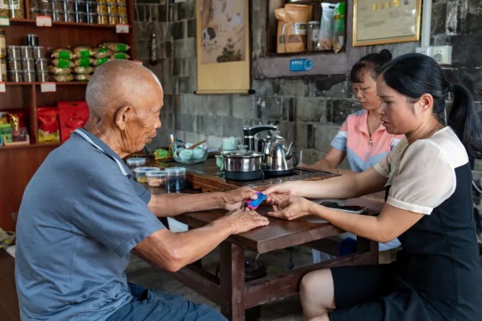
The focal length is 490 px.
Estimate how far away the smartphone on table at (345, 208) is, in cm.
202.3
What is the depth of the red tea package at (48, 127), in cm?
471.5
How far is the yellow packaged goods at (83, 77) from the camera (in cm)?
481.6
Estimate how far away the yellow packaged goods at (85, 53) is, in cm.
478.9
